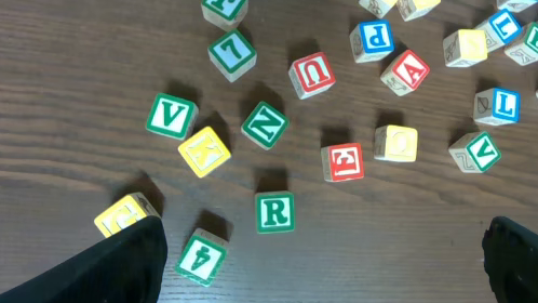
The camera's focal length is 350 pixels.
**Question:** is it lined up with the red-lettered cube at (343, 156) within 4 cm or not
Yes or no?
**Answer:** no

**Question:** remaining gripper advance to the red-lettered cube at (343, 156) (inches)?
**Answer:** 7.2

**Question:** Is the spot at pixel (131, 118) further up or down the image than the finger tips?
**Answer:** up

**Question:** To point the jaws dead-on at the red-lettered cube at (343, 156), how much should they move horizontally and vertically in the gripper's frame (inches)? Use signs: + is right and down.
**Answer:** 0.7, 3.7

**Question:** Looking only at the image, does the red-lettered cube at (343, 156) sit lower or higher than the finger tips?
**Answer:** higher

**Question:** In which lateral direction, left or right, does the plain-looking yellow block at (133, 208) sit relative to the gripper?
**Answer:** left

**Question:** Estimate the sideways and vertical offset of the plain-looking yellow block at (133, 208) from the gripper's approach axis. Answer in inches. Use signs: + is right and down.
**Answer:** -5.5, 4.1

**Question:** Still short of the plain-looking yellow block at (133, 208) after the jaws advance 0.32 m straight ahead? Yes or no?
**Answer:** no

